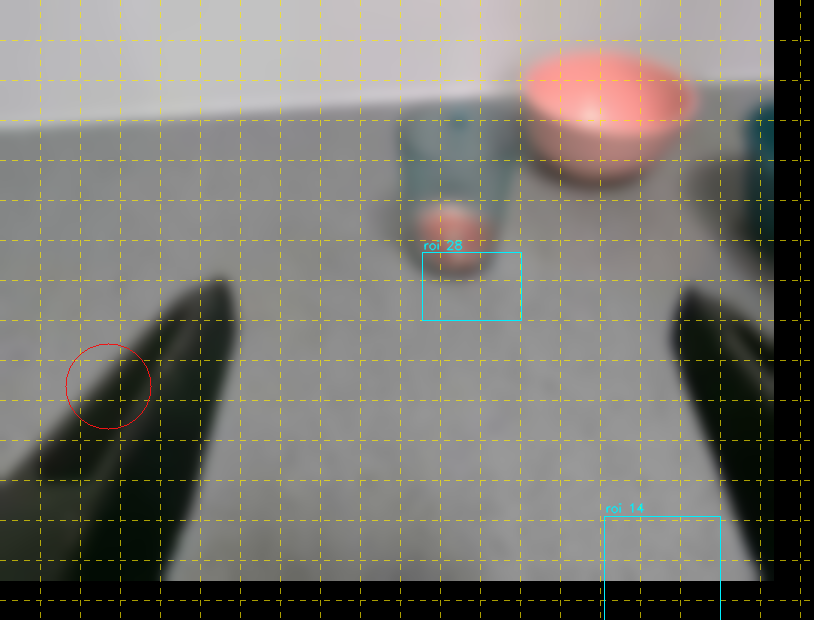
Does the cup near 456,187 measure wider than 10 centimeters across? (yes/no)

no

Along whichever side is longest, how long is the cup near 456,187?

The real-world length of the cup near 456,187 comes to approximately 13.0 centimeters.

